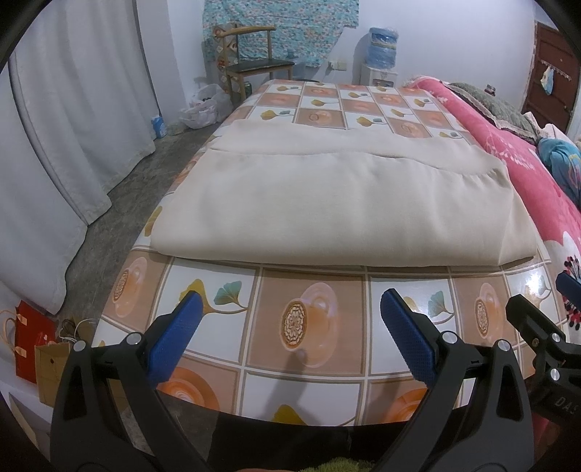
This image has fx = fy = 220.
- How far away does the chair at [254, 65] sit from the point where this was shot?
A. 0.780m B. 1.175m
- B.
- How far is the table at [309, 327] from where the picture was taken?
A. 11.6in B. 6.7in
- B.
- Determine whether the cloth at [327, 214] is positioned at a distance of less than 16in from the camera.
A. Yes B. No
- A.
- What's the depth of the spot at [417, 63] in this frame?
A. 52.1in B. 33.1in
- A.
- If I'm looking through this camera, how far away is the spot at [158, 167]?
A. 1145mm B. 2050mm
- A.
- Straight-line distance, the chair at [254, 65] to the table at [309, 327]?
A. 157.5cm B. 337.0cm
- A.
